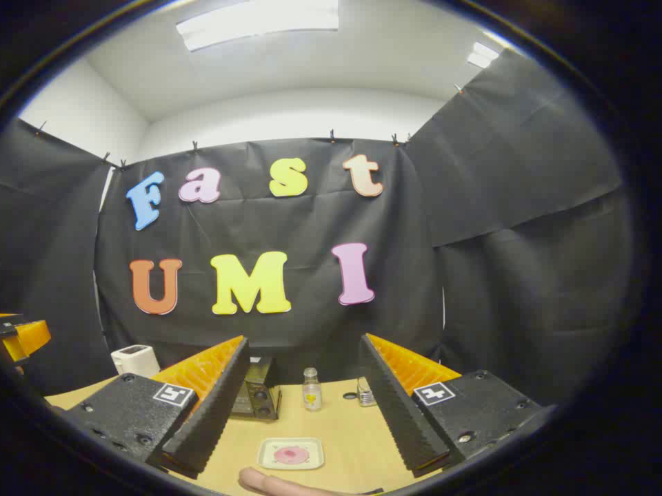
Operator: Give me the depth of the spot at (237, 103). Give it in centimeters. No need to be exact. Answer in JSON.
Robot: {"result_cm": 140}
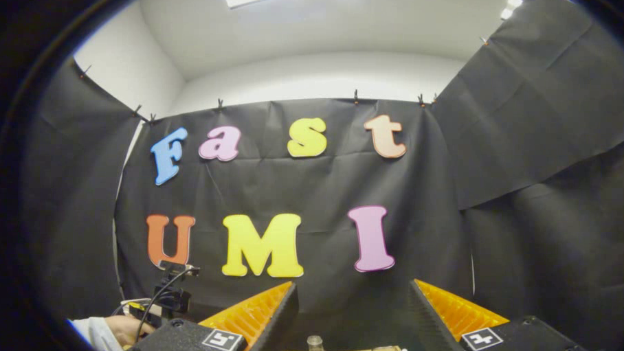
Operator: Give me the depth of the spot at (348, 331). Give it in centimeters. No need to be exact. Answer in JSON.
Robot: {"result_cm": 68}
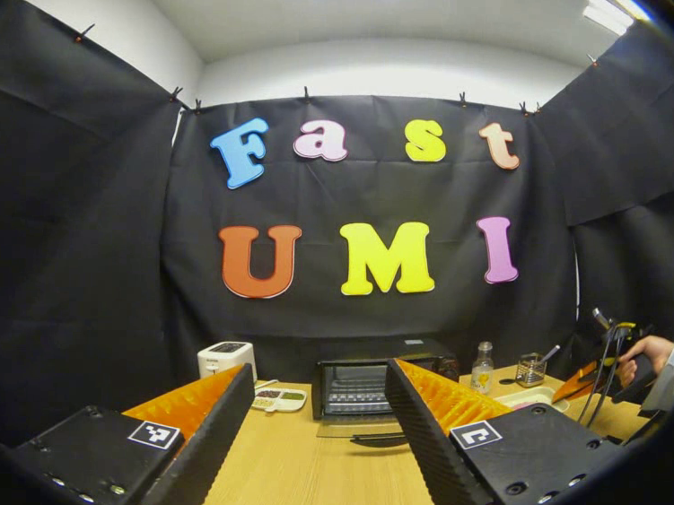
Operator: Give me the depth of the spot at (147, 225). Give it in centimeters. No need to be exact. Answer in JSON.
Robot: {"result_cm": 87}
